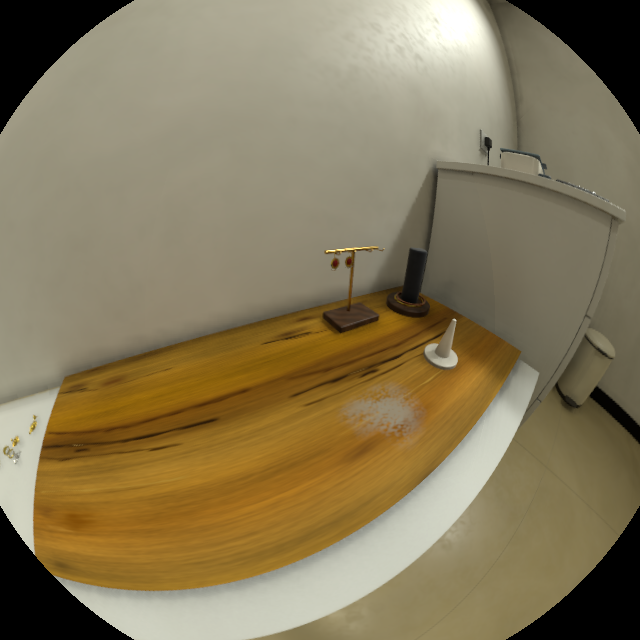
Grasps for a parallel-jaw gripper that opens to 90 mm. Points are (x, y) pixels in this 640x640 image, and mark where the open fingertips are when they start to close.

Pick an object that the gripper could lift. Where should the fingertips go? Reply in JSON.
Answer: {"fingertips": [[436, 334], [457, 342]]}

